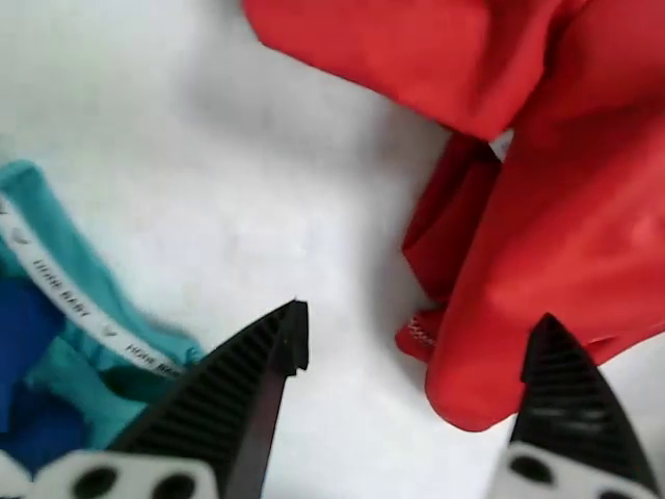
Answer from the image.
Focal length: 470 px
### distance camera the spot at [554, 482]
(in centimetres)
around 7.0 cm

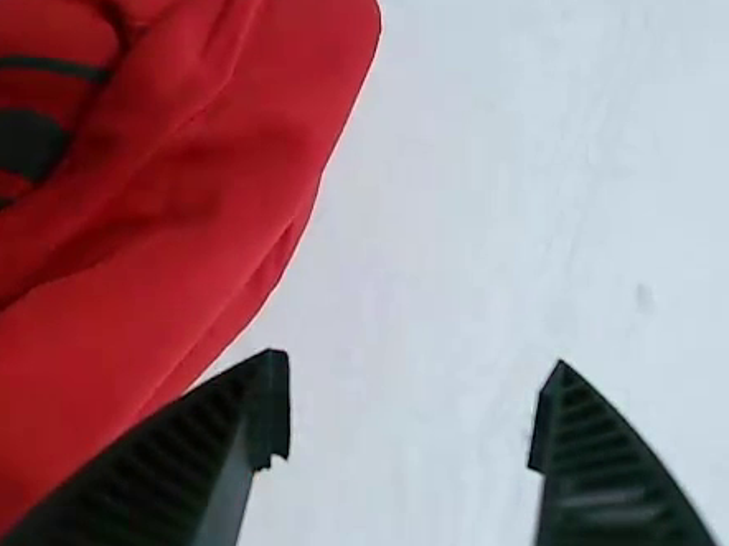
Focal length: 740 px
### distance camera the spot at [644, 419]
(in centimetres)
around 28.2 cm

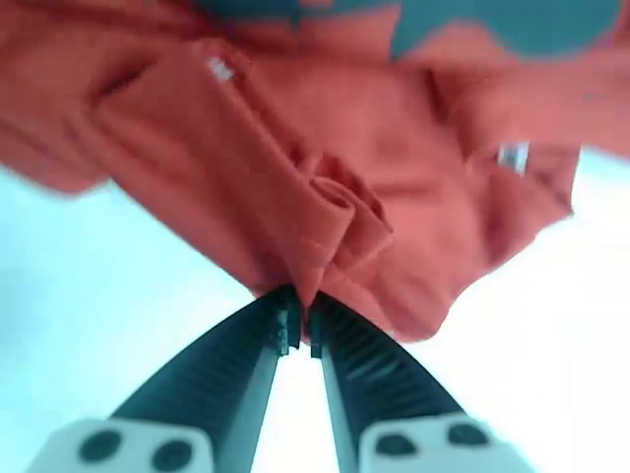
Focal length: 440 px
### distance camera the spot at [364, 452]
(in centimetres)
around 7.3 cm

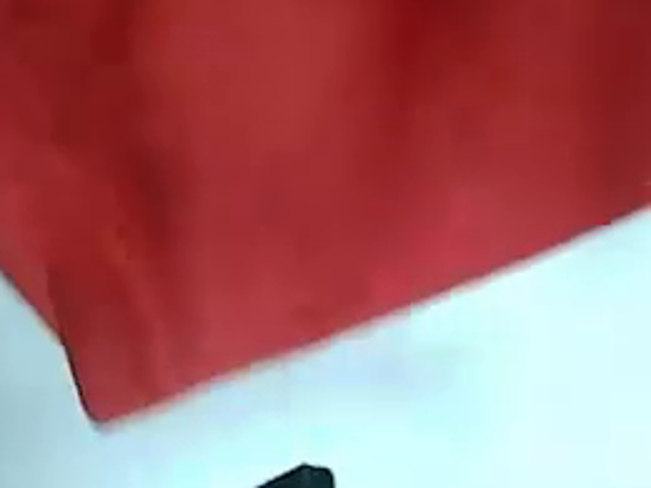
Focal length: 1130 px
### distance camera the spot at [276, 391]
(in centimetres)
around 16.1 cm

